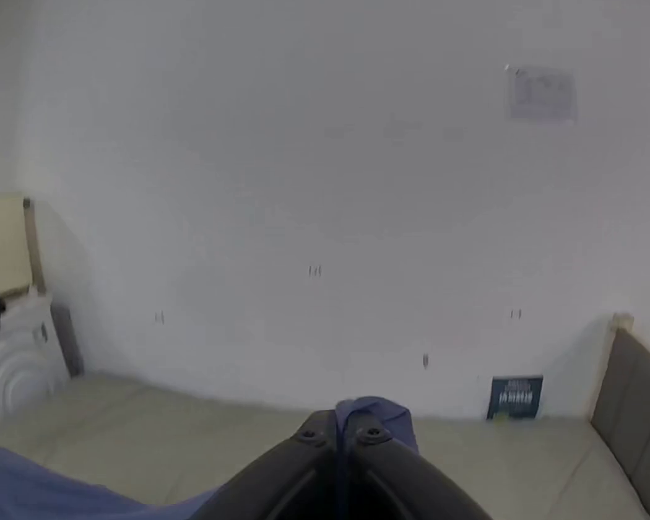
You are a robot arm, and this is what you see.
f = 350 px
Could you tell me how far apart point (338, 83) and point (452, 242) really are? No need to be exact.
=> About 56 centimetres
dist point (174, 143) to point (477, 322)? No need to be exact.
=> About 113 centimetres
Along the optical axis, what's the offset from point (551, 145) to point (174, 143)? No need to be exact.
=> About 27 centimetres
